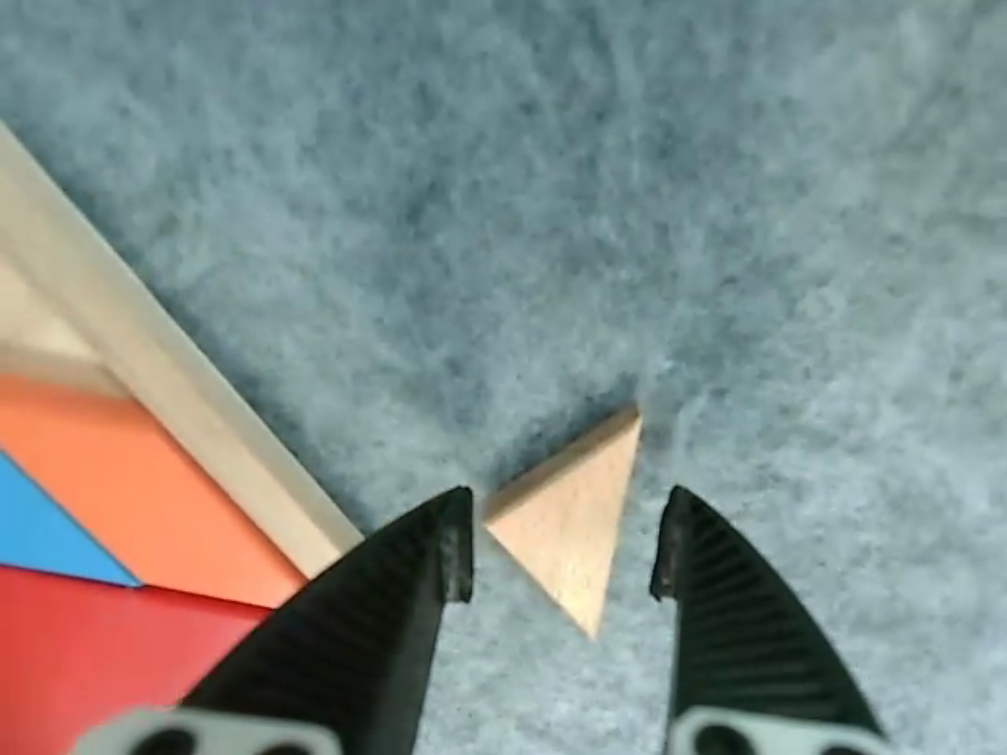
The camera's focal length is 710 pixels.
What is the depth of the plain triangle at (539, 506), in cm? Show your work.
Actual size ≈ 2.4 cm
Opposite edges: (491, 496), (619, 523)
Size in pixels = sqrt((619 - 491)^2 + (523 - 496)^2) = 131 px
Depth = focal length * actual size / size in pixels = 710 * 2.4 / 131 = 13.0 cm
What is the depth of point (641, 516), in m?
0.136
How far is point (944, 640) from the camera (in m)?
0.146
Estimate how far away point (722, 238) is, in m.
0.114
